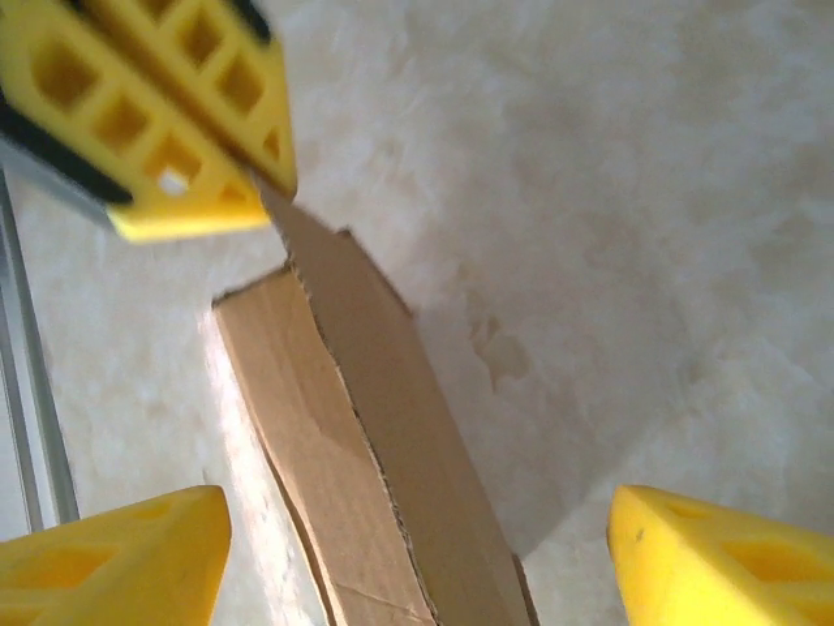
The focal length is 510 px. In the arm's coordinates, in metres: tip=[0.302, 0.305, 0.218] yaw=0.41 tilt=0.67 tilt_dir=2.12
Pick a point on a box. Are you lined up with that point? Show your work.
Box: pixel (404, 541)
Spot straight below the gripper: (441, 479)
Gap right in the image ≈ -0.009 m
Gap up in the image ≈ -0.013 m
Image right, in the arm's axes = (cos(yaw), sin(yaw)) = (cos(0.41), sin(0.41)) = (0.917, 0.399)
Image up, in the arm's axes = (-sin(yaw), cos(yaw)) = (-0.399, 0.917)
Move = gap right * image right + gap up * image up = -0.009 * (0.917, 0.399) + (-0.013) * (-0.399, 0.917) = (-0.003, -0.016) m
Goal = tip + move = (0.302, 0.305) + (-0.003, -0.016) = (0.299, 0.289) m
Distance to move = sqrt((-0.003)^2 + (-0.016)^2) = 0.016 m
Lined up (within 0.02 m)? 0.016 < 0.02, so yes
